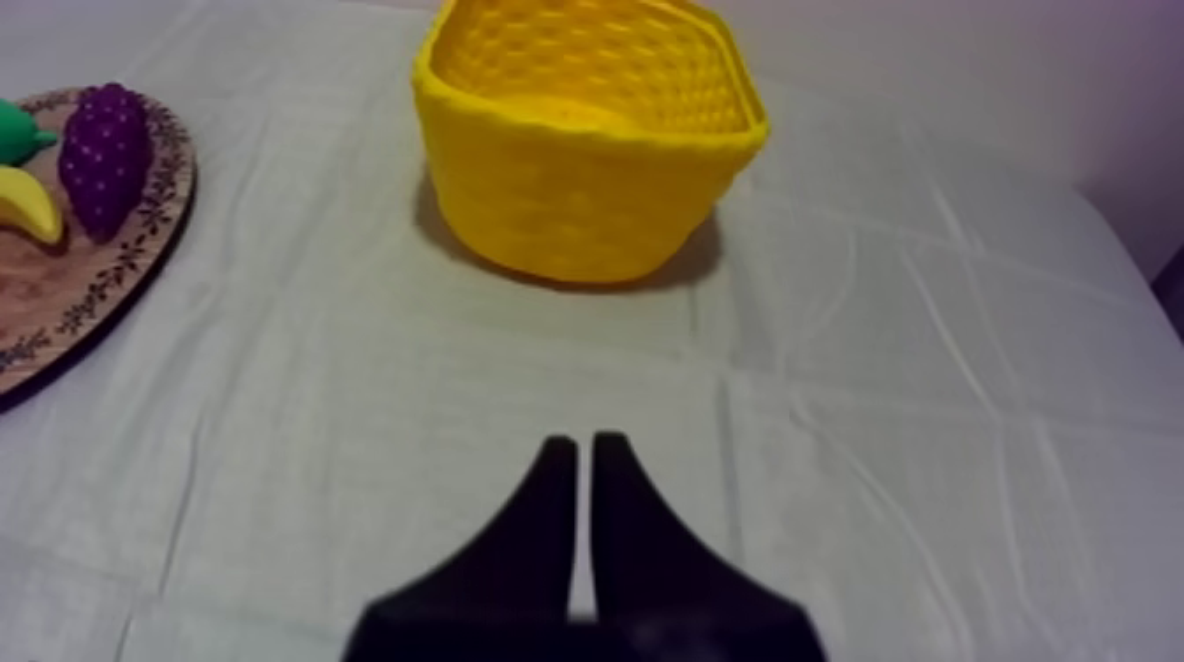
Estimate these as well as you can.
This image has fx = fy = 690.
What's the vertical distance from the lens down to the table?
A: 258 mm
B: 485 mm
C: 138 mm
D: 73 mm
A
